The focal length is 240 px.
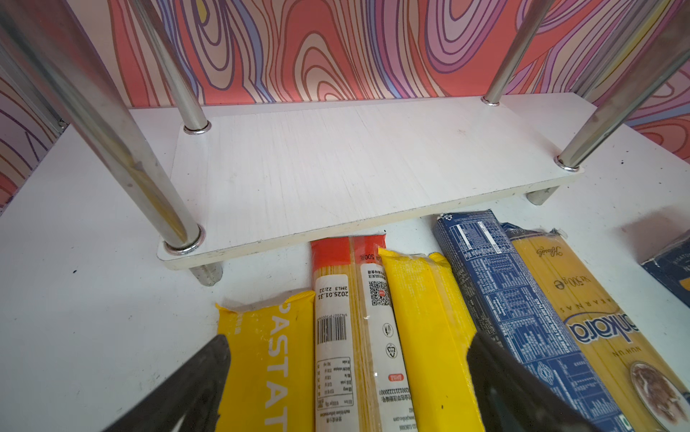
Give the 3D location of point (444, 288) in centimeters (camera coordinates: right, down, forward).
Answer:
(9.8, 7.3, 24.5)

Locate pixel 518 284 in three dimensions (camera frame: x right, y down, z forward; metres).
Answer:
(0.170, 0.068, 0.241)

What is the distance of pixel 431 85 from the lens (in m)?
0.580

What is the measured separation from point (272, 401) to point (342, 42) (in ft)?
1.745

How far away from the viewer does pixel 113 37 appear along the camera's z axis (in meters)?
0.388

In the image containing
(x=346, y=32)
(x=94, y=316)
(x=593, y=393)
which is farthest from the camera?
(x=346, y=32)

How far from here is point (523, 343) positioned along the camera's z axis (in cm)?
20.9

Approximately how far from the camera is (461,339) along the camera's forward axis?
0.216 m

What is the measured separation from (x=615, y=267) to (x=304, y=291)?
0.397 meters

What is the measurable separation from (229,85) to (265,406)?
0.499 m

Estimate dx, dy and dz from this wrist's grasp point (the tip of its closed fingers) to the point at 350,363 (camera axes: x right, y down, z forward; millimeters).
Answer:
(4, 63, 98)

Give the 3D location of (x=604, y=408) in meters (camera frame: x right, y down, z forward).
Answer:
(0.196, 0.140, 0.184)

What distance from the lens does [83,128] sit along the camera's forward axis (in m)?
0.121

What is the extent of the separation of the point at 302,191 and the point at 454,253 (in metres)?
0.180

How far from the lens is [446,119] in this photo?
37.1 centimetres

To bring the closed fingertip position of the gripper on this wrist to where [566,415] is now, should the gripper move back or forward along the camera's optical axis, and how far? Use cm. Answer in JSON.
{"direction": "back", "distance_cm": 3.5}

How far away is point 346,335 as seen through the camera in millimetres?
205

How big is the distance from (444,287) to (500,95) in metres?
0.341

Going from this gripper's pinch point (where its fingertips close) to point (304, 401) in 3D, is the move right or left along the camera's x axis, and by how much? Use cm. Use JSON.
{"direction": "left", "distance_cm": 3.1}

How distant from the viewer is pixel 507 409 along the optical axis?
0.069 meters

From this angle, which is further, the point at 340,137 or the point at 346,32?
the point at 346,32

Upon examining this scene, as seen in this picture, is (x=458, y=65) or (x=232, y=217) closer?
(x=232, y=217)

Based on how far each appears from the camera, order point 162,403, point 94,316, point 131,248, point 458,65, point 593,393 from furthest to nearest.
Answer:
point 458,65
point 131,248
point 94,316
point 593,393
point 162,403

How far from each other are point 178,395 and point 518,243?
0.341 meters

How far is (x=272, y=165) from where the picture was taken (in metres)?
0.273

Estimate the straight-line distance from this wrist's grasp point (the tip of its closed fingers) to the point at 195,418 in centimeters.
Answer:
5.4

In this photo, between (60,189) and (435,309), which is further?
(60,189)
